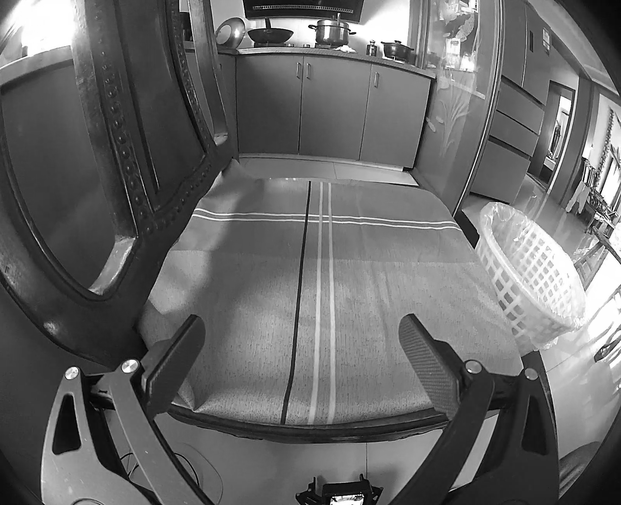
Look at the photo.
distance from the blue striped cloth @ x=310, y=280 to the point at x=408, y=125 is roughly 153.7 cm
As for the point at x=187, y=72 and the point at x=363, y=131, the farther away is the point at x=363, y=131.
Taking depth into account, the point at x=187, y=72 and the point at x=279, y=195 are 24.2 cm apart.
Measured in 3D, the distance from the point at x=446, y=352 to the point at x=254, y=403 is 13.8 cm.
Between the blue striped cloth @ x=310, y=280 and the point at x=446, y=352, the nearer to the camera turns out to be the point at x=446, y=352.
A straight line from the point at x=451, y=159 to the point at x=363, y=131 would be 60.7 cm long.
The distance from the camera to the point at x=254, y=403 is 14.8 cm.
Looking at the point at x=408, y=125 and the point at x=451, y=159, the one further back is the point at x=408, y=125.
